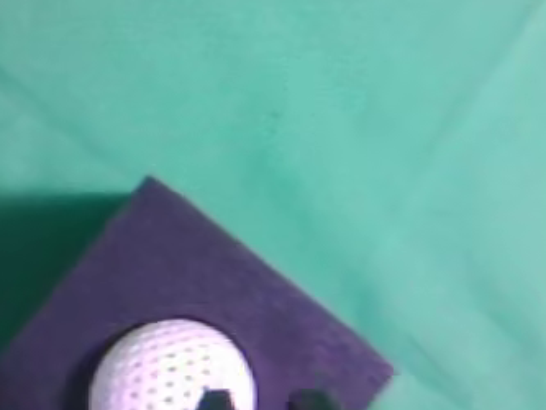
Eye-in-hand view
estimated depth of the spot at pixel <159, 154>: 28.9 centimetres.
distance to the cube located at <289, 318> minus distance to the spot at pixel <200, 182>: -8.5 centimetres.
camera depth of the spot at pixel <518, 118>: 29.3 centimetres.
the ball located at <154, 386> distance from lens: 18.7 centimetres.
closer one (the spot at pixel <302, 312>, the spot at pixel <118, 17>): The spot at pixel <302, 312>.
